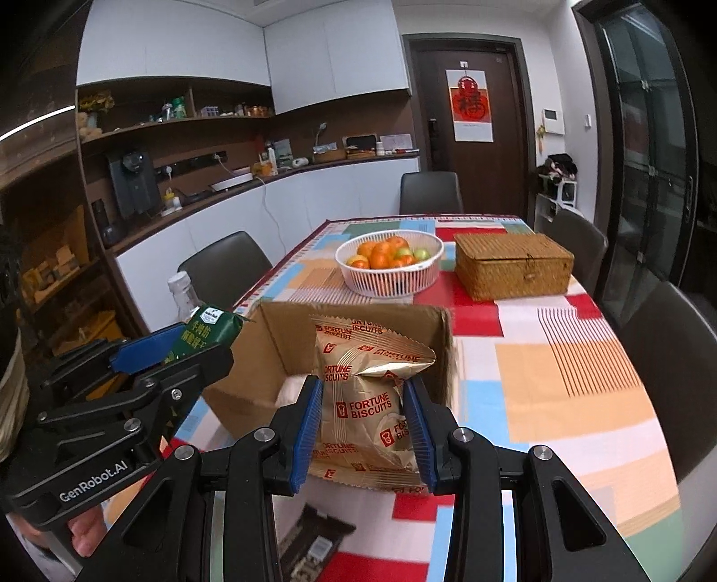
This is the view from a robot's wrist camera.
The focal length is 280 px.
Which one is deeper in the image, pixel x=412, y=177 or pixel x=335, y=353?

pixel x=412, y=177

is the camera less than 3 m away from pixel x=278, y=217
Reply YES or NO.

YES

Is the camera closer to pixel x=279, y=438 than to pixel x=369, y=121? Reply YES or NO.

YES

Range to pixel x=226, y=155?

1.63 m

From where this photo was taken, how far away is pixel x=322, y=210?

2.04 m

